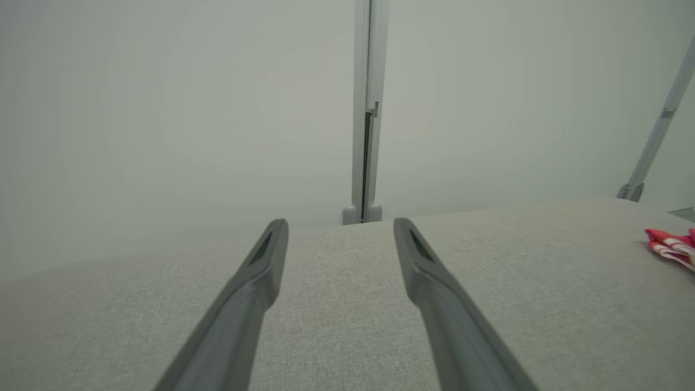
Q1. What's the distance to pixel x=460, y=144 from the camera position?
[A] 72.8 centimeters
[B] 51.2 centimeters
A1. A

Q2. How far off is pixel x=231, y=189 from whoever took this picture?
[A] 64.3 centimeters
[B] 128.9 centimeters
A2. A

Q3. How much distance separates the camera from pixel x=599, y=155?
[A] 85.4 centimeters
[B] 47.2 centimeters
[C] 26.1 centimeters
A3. A

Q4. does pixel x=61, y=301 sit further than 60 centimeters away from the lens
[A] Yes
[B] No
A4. B

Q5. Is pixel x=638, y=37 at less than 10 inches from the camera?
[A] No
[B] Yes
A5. A

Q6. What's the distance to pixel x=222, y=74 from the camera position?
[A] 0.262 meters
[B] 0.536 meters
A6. B

